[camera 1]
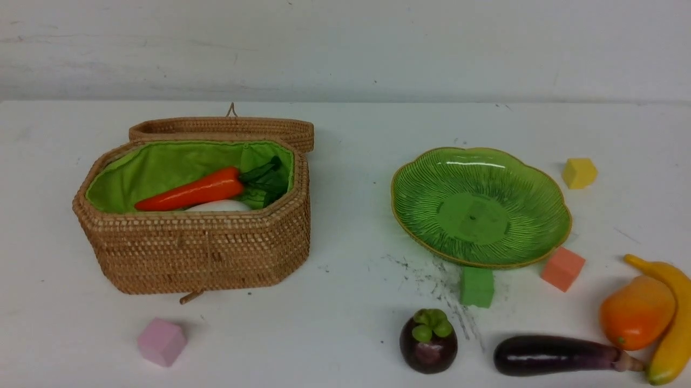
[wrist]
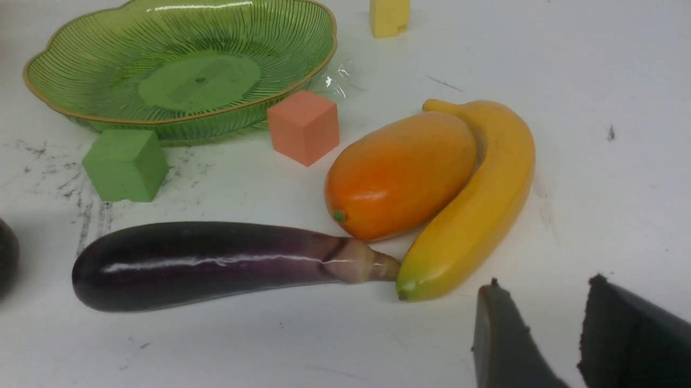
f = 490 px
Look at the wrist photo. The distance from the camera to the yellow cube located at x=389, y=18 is 47.9 cm.
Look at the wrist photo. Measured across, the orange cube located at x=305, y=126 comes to 5.4 cm.
